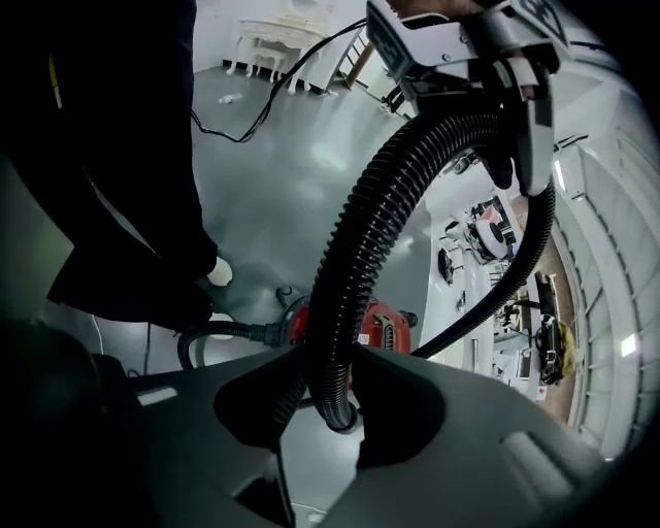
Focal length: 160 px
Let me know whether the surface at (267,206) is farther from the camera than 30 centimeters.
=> yes
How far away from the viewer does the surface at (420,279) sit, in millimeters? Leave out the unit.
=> 1101
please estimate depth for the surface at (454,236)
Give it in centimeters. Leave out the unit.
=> 105.6
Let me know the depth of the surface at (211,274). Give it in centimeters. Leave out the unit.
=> 51.9
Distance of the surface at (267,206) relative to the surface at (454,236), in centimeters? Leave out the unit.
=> 135.9
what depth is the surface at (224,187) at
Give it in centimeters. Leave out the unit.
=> 64.5
